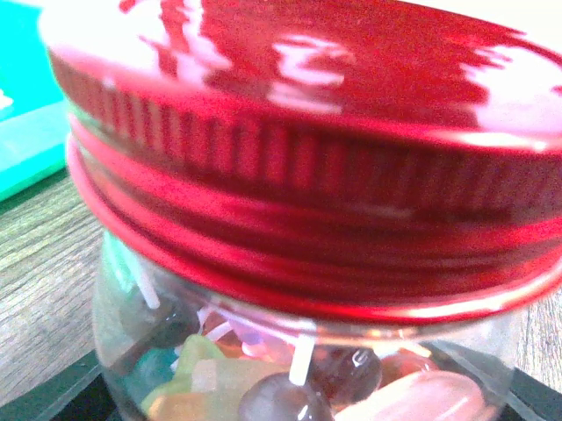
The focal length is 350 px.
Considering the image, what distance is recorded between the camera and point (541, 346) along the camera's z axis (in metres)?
0.165

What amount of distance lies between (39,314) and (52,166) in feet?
0.290

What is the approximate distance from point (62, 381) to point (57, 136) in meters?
0.169

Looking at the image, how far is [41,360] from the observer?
5.21 inches

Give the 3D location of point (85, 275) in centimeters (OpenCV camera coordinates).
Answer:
(-9.6, 3.0, 16.4)

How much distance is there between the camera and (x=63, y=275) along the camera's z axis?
163 millimetres

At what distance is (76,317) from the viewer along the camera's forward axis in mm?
148

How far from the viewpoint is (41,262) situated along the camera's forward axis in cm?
16.7

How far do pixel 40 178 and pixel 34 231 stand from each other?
0.036 meters

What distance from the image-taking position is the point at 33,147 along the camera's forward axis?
17.6 cm

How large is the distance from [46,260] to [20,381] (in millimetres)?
61

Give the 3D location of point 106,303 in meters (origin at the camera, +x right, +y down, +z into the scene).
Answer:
(-0.083, 0.042, 0.160)

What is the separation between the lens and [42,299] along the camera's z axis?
0.152m

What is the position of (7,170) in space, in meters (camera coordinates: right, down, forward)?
(-0.134, -0.021, 0.165)

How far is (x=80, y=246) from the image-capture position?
178 mm

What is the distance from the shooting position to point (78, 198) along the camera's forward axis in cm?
20.5

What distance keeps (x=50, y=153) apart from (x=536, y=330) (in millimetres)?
270
